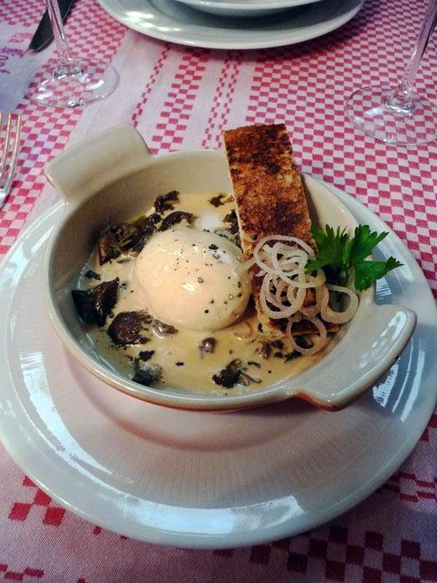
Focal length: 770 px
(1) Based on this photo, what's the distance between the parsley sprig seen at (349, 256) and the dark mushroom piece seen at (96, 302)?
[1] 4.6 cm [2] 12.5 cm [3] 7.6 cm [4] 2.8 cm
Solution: 2
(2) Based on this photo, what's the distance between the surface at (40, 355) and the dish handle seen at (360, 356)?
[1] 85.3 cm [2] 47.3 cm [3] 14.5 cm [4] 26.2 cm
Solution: 3
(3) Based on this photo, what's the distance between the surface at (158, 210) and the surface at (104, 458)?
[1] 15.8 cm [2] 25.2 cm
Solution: 1
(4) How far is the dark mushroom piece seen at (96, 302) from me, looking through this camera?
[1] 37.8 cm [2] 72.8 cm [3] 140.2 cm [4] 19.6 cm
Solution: 1
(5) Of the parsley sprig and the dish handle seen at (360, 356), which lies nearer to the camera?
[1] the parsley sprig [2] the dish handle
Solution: 2
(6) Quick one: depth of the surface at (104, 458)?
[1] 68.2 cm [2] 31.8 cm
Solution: 2
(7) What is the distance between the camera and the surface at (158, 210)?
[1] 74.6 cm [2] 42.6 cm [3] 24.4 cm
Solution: 2
